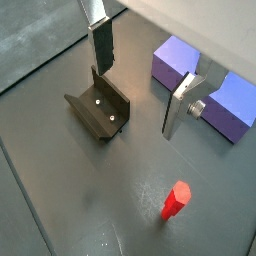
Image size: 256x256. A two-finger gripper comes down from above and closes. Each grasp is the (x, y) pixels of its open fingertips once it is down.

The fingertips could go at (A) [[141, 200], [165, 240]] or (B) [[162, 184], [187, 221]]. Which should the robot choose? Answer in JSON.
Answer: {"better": "B", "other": "misses"}

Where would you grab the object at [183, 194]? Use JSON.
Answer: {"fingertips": [[164, 185], [187, 217]]}

